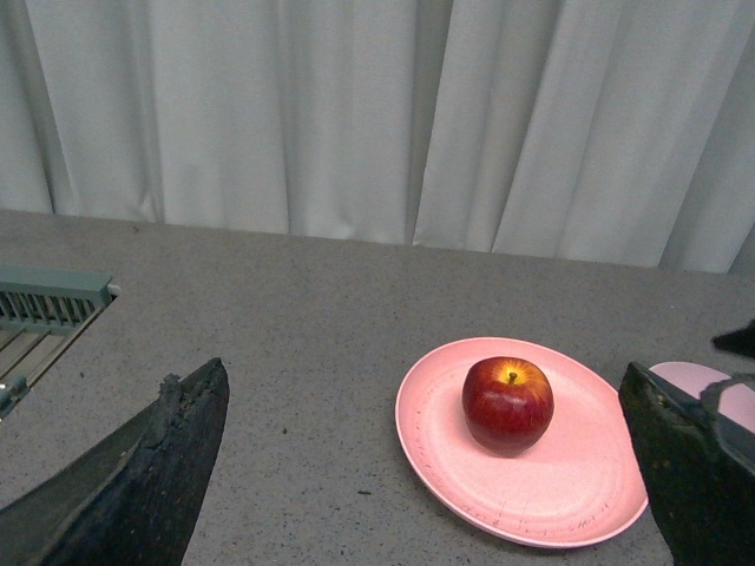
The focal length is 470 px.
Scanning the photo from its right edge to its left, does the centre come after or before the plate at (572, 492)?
after
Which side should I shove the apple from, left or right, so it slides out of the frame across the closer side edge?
left
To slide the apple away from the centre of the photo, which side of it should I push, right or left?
left
